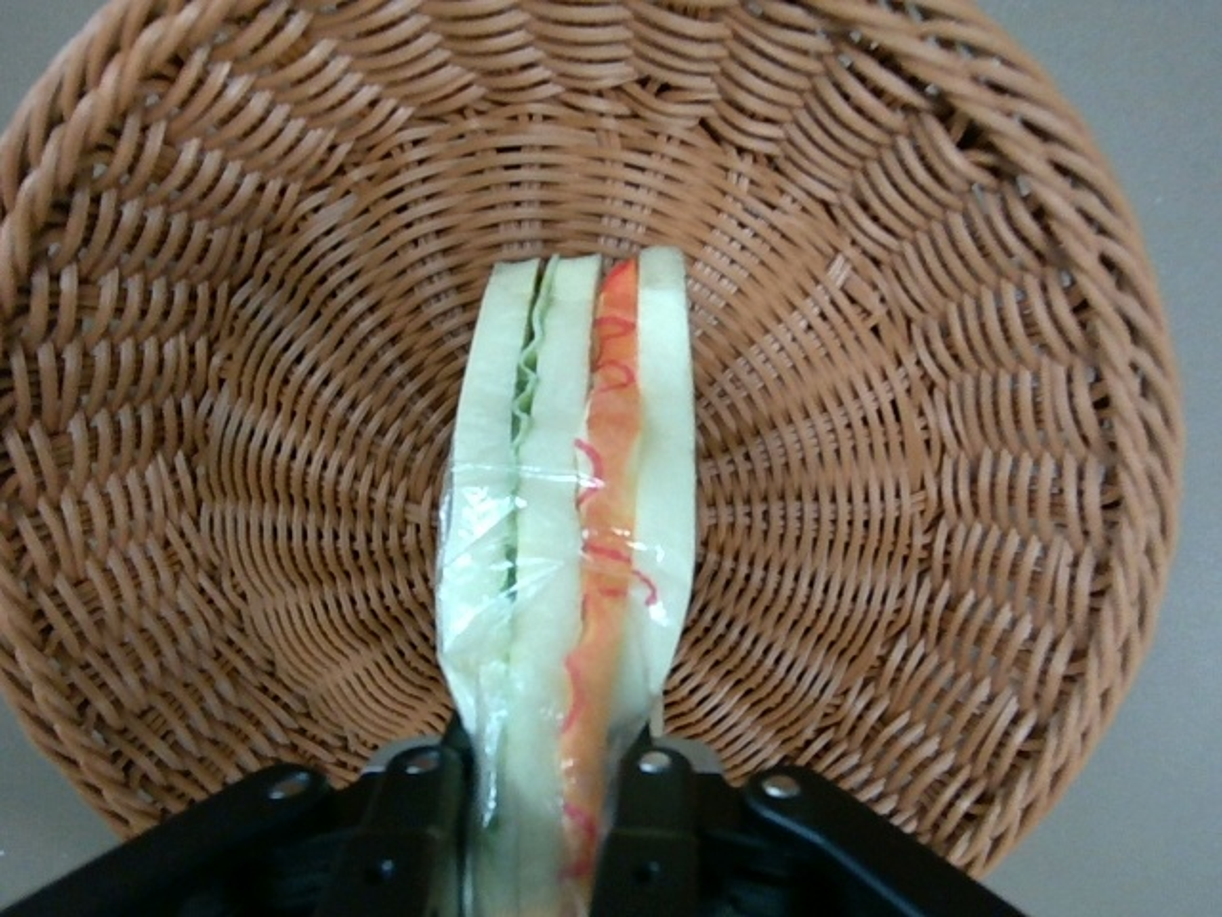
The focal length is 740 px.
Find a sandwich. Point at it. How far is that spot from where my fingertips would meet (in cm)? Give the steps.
Where the fingertips would meet: pixel (561, 706), depth: about 16.3 cm
Sandwich: pixel (569, 575), depth: about 13.6 cm
Forward = object depth - fingertip depth = 13.6 - 16.3 = -2.7 cm
Right of the fingertips: about 0.4 cm
Down from the fingertips: about -3.3 cm
Total distance = sqrt(forward^2 + right^2 + down^2) = sqrt((-2.7)^2 + 0.4^2 + (-3.3)^2) = 4.3 cm
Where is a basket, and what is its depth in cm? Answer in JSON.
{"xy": [231, 383], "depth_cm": 21.1}
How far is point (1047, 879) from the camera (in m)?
0.26
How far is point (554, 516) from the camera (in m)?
0.14
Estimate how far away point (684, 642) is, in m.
0.23
